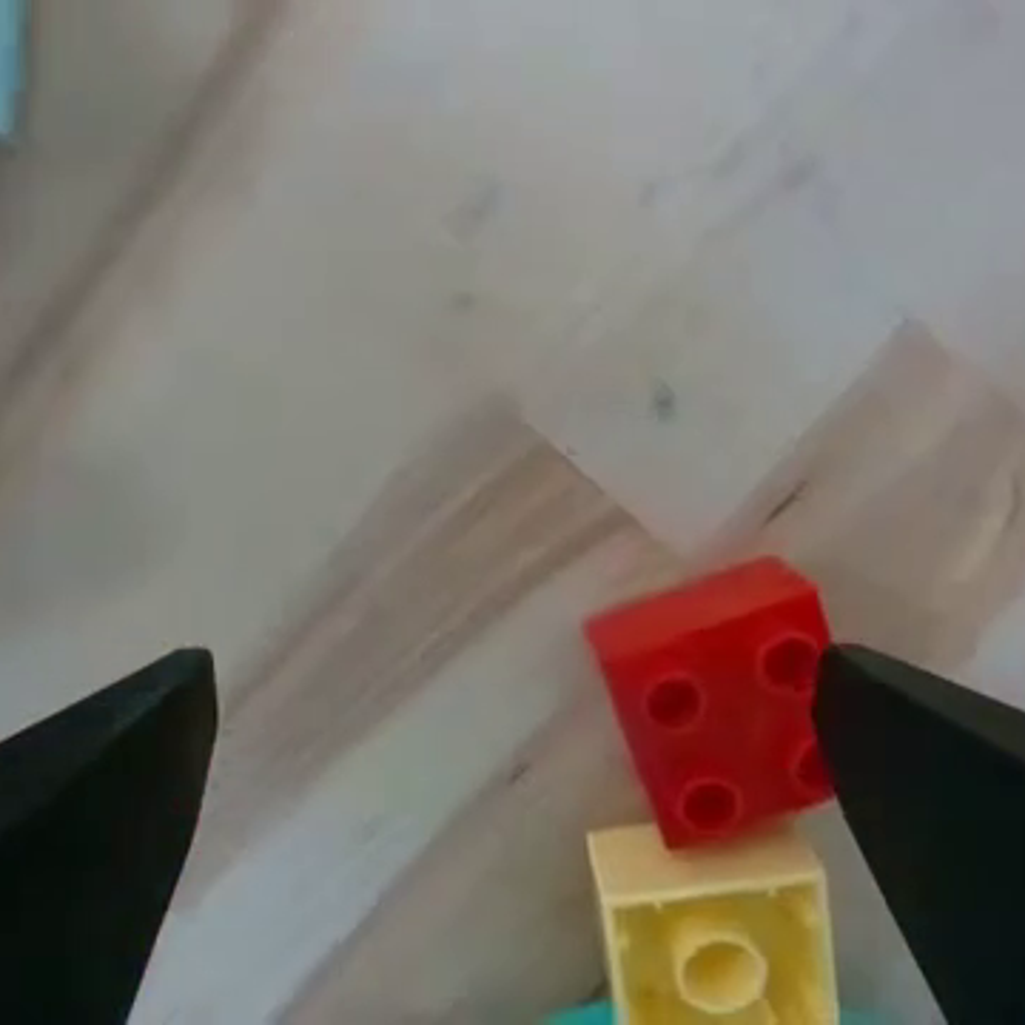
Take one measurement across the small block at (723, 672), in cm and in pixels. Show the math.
Real size ≈ 3.6 cm
Edges: (689, 581), (777, 816)
Size in pixels = √((777 − 689)² + (816 − 581)²) = 251 px
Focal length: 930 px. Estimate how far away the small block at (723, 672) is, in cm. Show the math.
Distance from the camera = focal length × real size ÷ size in pixels = 930 × 3.6 ÷ 251 = 13.3 cm
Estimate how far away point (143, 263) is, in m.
0.138
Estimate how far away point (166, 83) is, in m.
0.133
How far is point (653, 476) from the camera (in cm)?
14.1
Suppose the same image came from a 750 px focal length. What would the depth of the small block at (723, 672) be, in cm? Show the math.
Distance from the camera = focal length × real size ÷ size in pixels = 750 × 3.6 ÷ 251 = 10.8 cm
